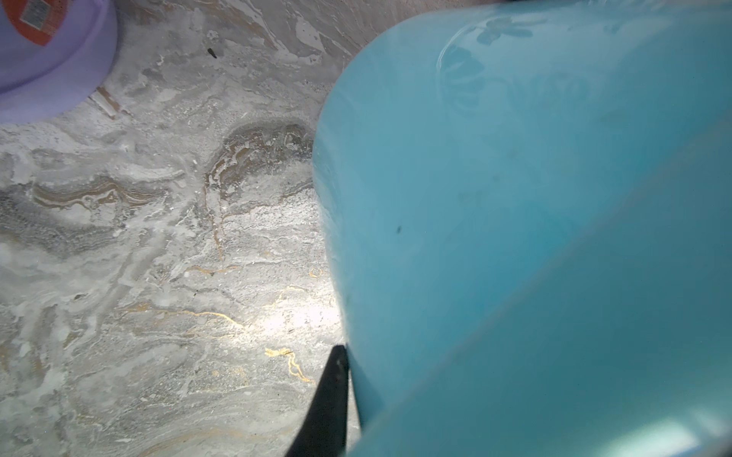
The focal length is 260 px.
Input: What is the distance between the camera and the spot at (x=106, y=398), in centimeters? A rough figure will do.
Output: 23 centimeters.
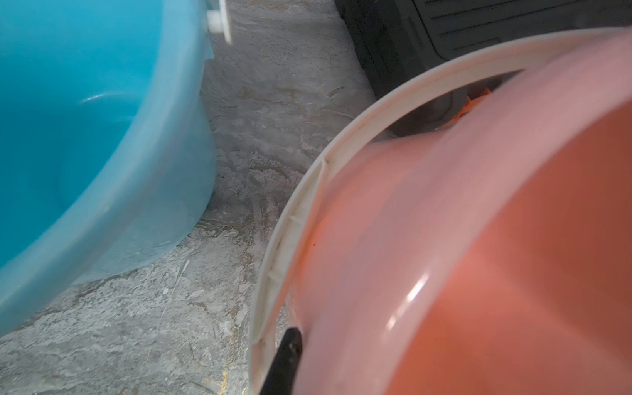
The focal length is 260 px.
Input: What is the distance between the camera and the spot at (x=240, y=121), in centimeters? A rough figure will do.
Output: 27 centimeters.
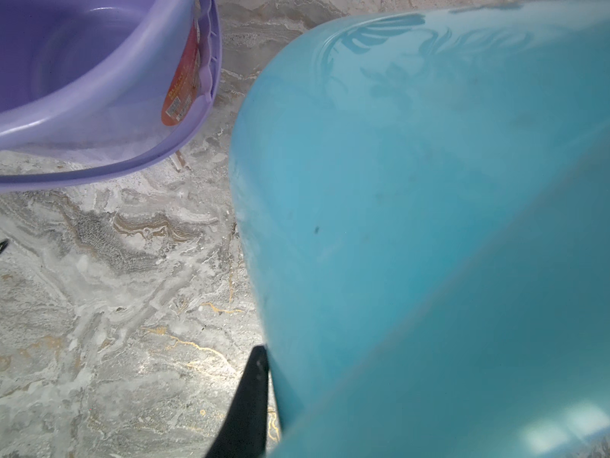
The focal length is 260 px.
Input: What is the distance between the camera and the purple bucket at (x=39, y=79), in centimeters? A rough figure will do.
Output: 22 centimeters.
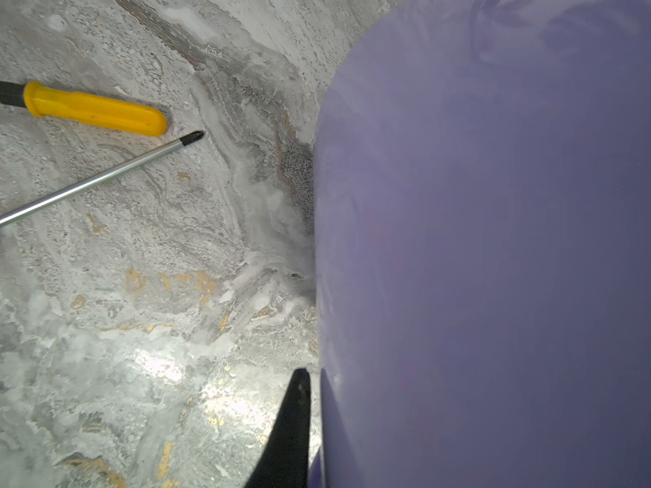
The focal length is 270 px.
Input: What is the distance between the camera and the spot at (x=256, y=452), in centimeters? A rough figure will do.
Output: 19 centimeters.
